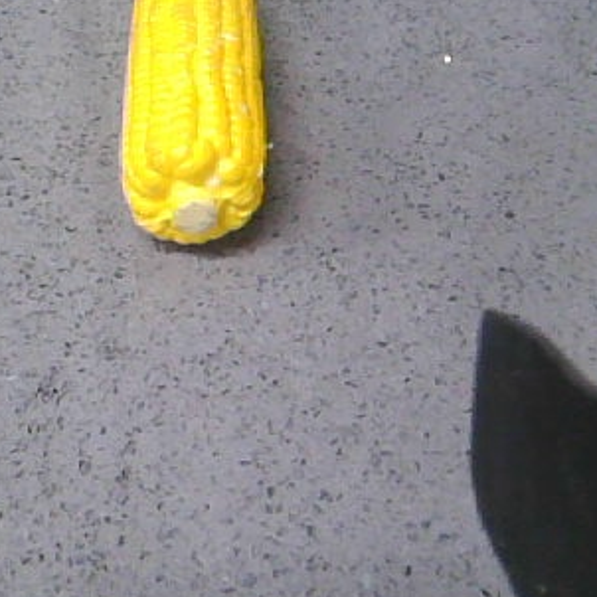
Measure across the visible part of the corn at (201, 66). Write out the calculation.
True span ≈ 4.5 cm
Edges: (129, 66), (261, 66)
Span in pixels = 261 − 129 = 132 px
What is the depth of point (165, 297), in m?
0.31
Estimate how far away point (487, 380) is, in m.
0.11
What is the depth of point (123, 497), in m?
0.27
